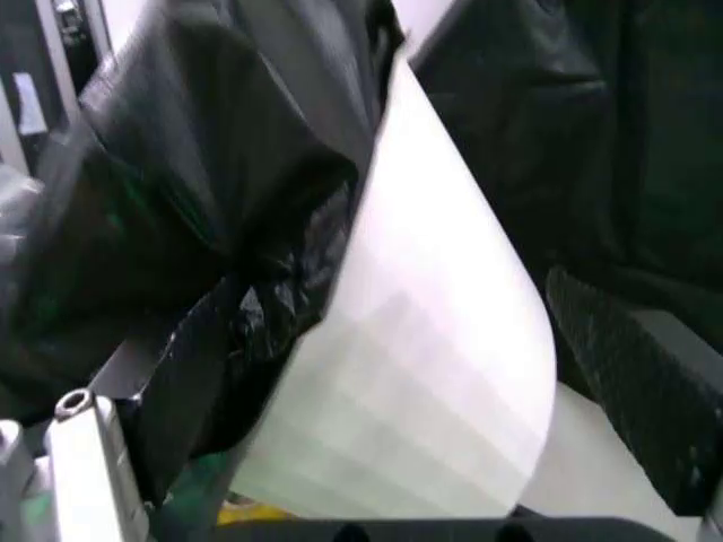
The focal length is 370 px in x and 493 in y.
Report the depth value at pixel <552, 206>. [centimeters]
33.7
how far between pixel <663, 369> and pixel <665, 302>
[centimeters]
29.8
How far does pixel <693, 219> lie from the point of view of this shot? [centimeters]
27.9
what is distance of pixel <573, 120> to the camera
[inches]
12.2
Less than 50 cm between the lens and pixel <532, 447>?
Yes
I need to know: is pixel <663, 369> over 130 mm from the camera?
No
